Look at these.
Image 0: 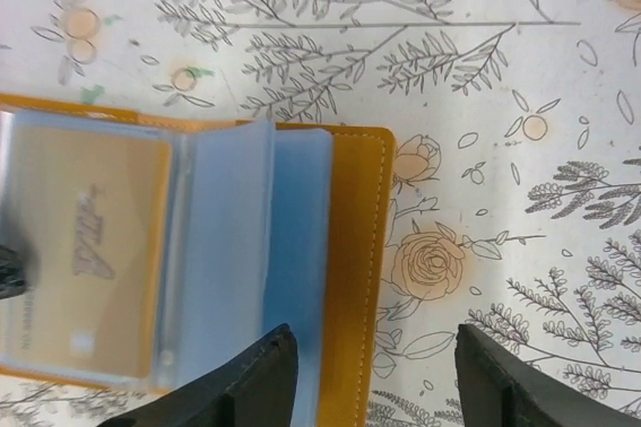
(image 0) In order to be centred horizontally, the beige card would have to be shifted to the right.
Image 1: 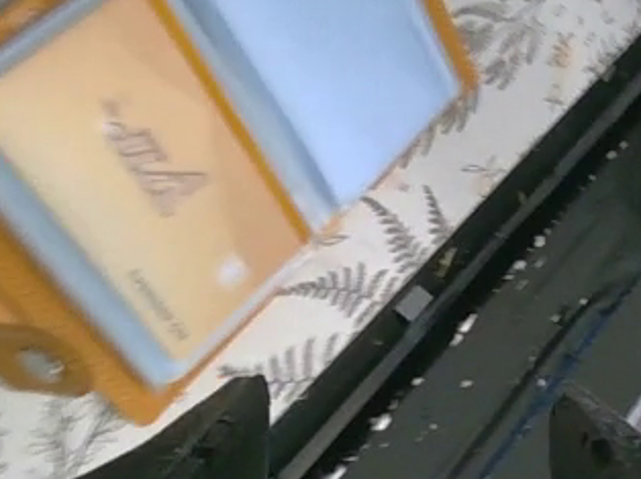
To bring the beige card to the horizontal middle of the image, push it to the right.
